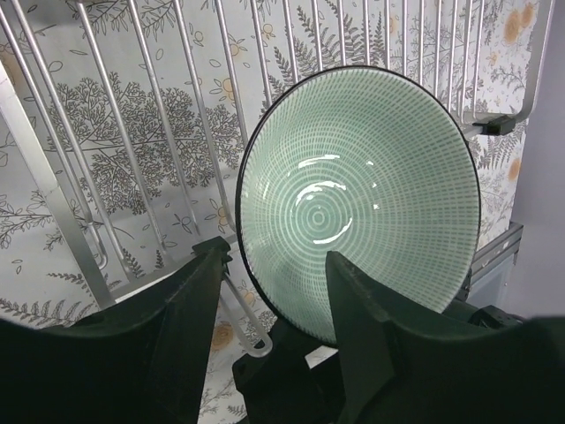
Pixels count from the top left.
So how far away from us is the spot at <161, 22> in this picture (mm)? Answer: 213 millimetres from the camera.
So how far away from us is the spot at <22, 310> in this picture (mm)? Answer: 213 millimetres from the camera.
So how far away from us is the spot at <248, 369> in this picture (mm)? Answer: 232 millimetres from the camera.
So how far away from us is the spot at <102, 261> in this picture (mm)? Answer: 233 millimetres from the camera.
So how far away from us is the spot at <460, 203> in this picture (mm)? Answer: 156 millimetres from the camera.
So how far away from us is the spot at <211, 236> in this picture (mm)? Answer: 277 millimetres from the camera.
